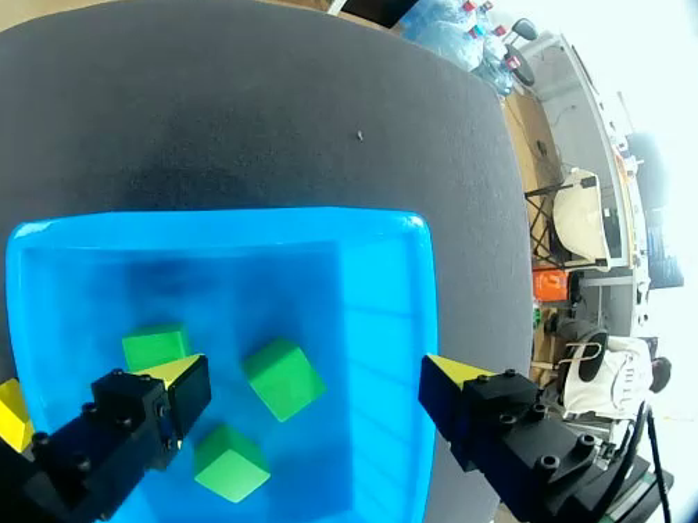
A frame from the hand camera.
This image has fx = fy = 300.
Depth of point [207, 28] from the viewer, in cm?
14.6 cm
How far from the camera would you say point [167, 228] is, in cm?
7.6 cm
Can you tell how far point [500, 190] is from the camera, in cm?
26.9 cm
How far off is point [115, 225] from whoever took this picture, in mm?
68 mm
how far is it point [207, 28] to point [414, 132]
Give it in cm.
18.5 cm
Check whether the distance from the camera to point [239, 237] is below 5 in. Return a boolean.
true
